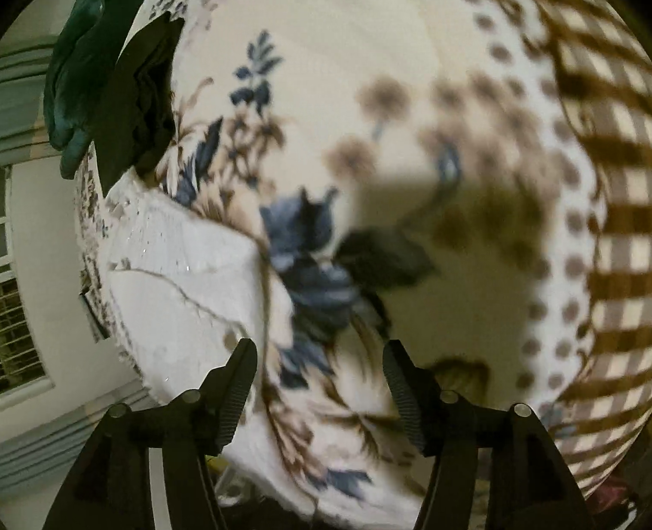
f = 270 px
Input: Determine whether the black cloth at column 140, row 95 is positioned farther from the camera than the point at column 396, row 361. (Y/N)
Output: Y
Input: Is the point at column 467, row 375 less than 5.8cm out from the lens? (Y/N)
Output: N
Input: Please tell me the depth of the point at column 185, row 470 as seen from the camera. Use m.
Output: 0.042m
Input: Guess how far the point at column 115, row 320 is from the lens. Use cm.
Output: 49.2cm
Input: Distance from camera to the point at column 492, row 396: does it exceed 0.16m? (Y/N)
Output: N
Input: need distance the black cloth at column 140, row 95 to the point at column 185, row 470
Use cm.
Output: 34.3cm
